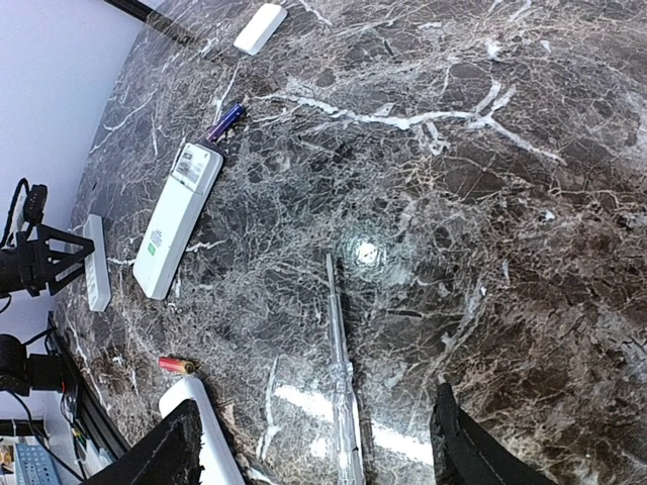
How deep is the orange-red battery near (174, 365) relative to the fingertips, in the gripper's pointing direction in centimeters? Use a full sentence.
=> Moving straight along its axis, the tool tip reaches the level of the orange-red battery near (174, 365) after 11.8 cm.
What is the two-direction offset between the gripper axis and the blue-purple battery near (224, 121) in centimeters? Use a full sentence.
=> The horizontal and vertical correction to target the blue-purple battery near (224, 121) is 7.6 cm to the left and 6.2 cm up.
Would the gripper have to move left or right to meet the orange-red battery near (174, 365)? Use a full sentence.
=> The lateral correction needed for the orange-red battery near (174, 365) is to the left.
Give me the range from the camera to the blue-purple battery near (224, 121). (Unit: centimeters) Use a full sentence.
=> The distance from the camera to the blue-purple battery near (224, 121) is 27.1 cm.
